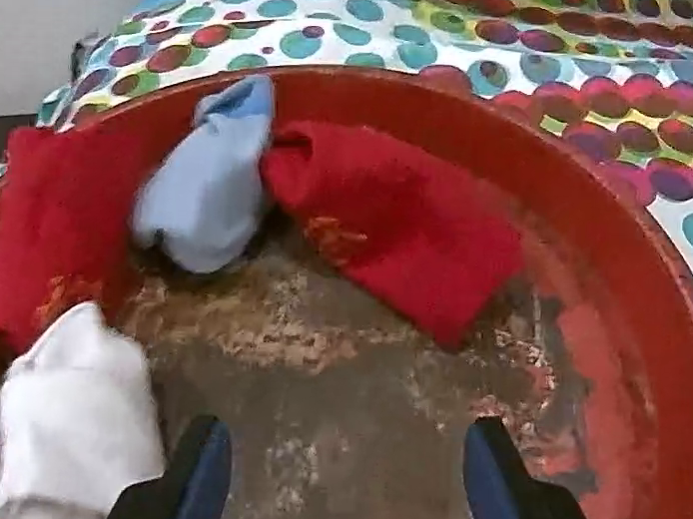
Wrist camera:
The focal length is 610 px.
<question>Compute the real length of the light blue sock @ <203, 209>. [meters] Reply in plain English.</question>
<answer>About 0.079 metres.</answer>
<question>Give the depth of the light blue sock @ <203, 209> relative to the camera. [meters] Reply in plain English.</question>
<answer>Depth: 0.229 metres.</answer>
